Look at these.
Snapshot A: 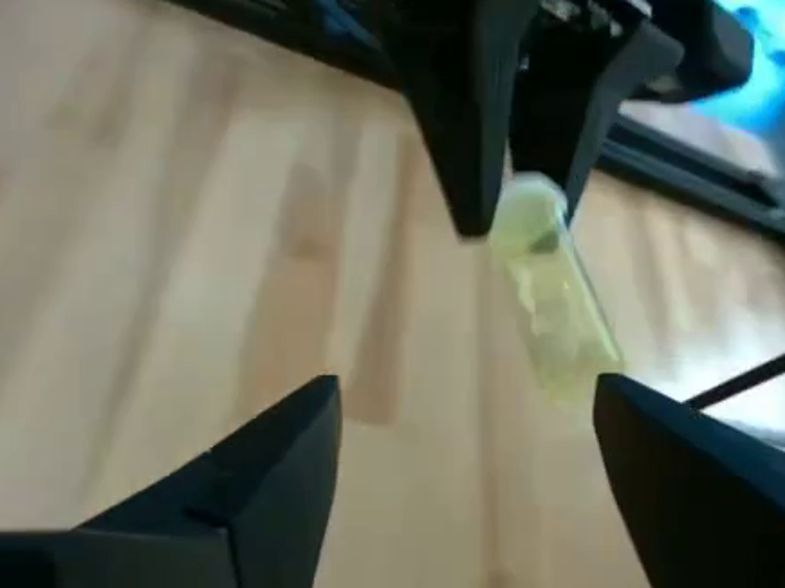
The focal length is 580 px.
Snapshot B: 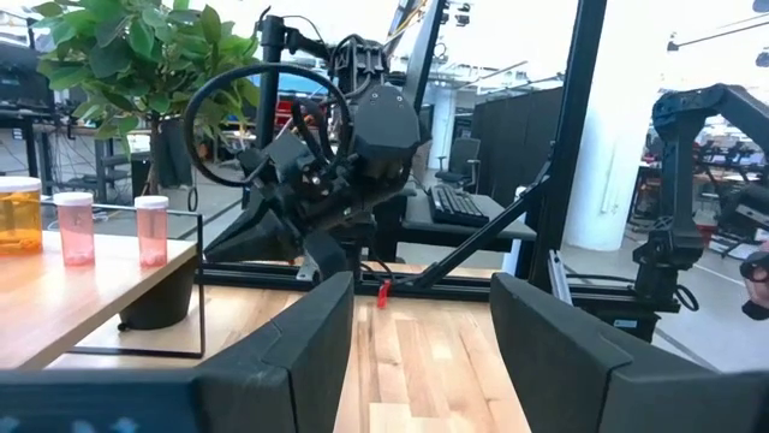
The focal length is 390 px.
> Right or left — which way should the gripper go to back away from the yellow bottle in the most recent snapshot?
right
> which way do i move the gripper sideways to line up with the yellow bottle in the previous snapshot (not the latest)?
right
